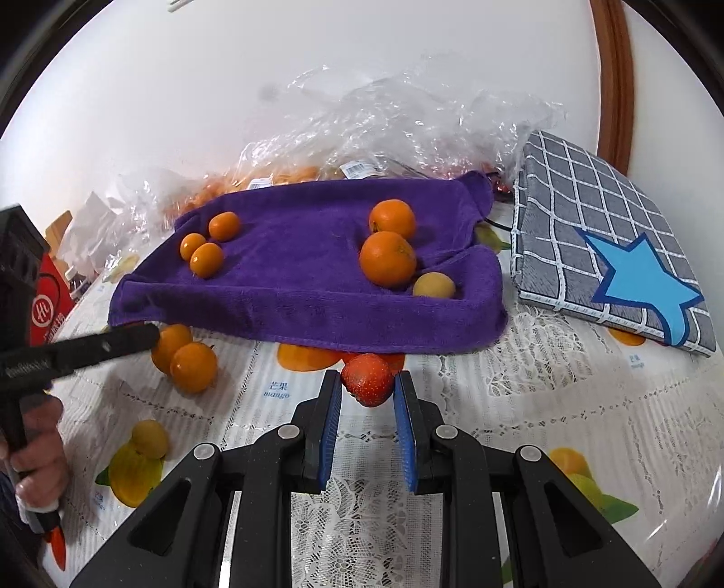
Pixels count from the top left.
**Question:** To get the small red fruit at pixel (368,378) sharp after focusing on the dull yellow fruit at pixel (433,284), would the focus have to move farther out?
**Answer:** no

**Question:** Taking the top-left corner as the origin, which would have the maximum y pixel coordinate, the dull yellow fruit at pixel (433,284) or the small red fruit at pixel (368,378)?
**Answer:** the small red fruit

